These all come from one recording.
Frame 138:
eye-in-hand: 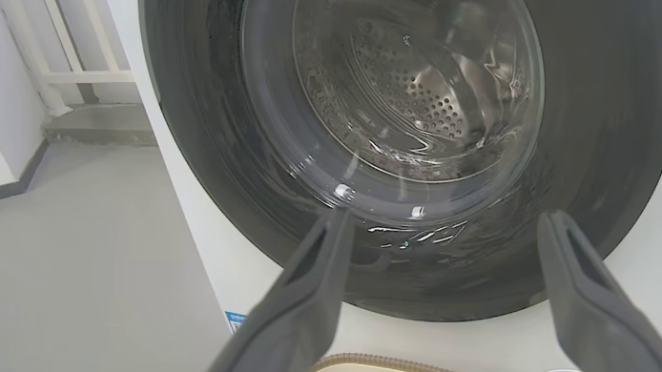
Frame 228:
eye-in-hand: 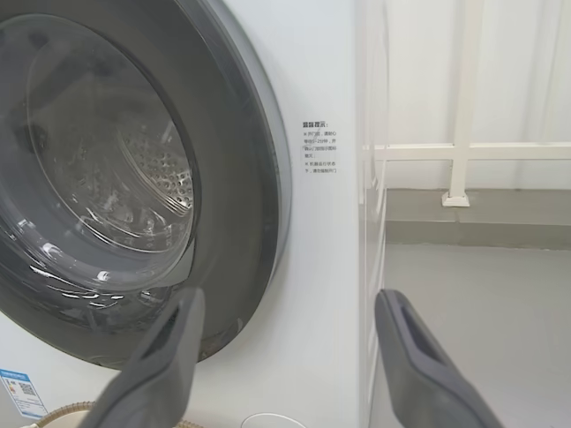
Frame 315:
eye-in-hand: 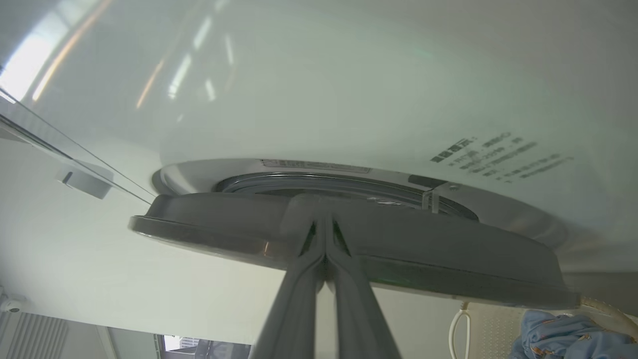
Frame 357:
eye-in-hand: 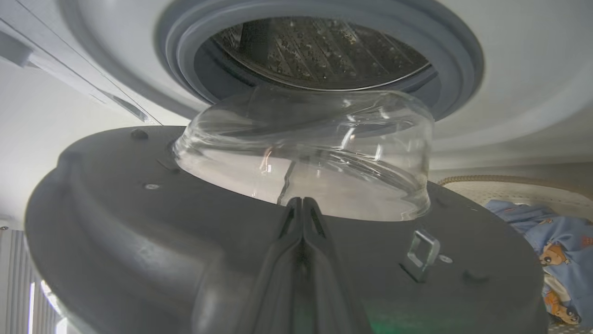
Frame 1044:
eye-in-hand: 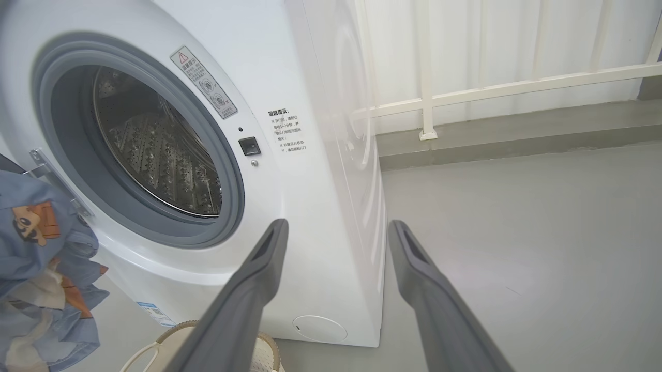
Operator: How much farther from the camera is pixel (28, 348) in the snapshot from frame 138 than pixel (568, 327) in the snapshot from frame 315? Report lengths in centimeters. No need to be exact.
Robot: 53 centimetres
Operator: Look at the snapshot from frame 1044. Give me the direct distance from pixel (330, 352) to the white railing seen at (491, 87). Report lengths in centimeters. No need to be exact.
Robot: 98 centimetres
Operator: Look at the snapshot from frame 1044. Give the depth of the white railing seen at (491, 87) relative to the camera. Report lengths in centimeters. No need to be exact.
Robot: 89 centimetres
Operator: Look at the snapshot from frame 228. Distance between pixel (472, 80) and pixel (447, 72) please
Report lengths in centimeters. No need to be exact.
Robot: 7 centimetres
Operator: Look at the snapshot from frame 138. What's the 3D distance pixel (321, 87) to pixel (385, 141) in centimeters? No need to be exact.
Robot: 8 centimetres
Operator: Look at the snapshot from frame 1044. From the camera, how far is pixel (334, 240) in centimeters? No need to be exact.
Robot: 33 centimetres
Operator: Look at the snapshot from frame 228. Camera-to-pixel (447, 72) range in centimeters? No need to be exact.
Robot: 108 centimetres
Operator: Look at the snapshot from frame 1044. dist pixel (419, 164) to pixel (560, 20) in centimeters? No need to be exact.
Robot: 64 centimetres
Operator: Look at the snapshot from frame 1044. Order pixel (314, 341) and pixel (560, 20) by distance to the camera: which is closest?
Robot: pixel (314, 341)
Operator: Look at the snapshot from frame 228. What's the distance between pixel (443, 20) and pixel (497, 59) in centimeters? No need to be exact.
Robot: 16 centimetres
